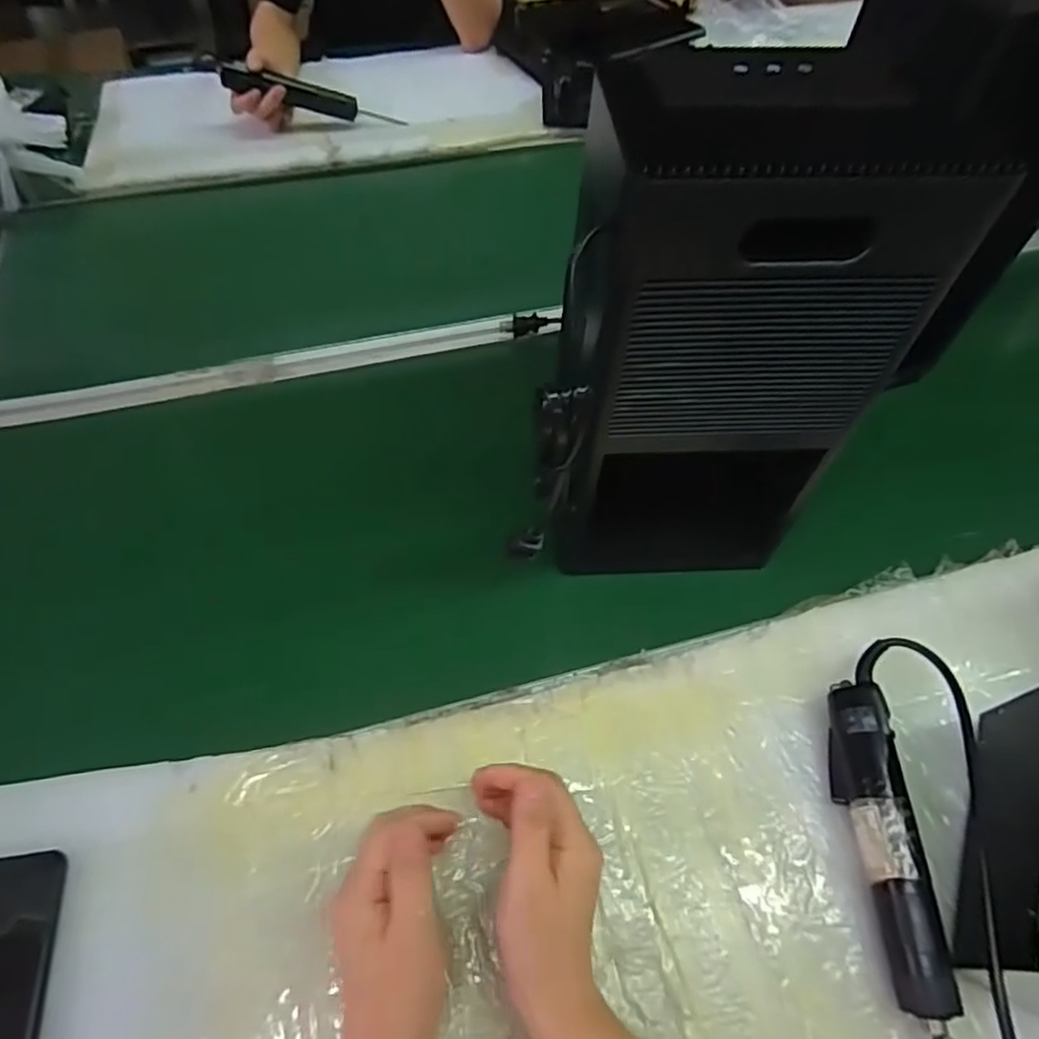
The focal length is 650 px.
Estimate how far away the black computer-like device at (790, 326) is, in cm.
46.7
